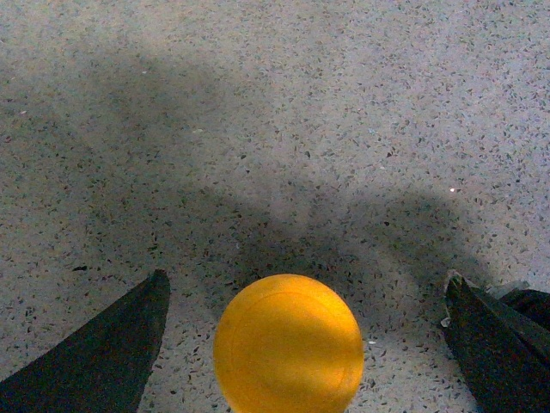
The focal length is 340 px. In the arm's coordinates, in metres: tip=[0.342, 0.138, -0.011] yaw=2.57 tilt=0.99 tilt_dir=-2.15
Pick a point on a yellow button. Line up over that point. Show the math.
Yellow button: at (289, 345)
Spot straight below the gripper: (304, 283)
Error right in the image ≈ -0.006 m
Error up in the image ≈ -0.019 m
Image right, in the arm's axes = (cos(yaw), sin(yaw)) = (cos(2.57), sin(2.57)) = (-0.841, 0.541)
Image up, in the arm's axes = (-sin(yaw), cos(yaw)) = (-0.541, -0.841)
Move = error right × image right + error up × image up = -0.006 × (-0.841, 0.541) + (-0.019) × (-0.541, -0.841) = (0.015, 0.013) m
Target = tip + move = (0.342, 0.138) + (0.015, 0.013) = (0.357, 0.151) m
Distance to move = √(0.015² + 0.013²) = 0.01985 m
Lined up before the move (within 0.02 m)? 0.01985 < 0.02, so yes
